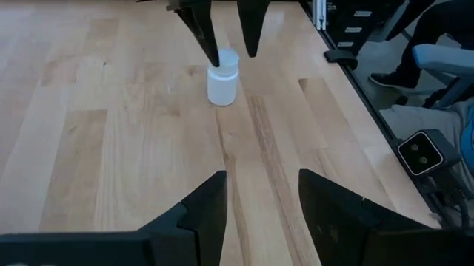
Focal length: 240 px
At full length, the bottle at pixel [223, 74] measures close to 77 mm.
A grasp on the bottle at pixel [223, 74] requires a jaw opening of about 40 mm.
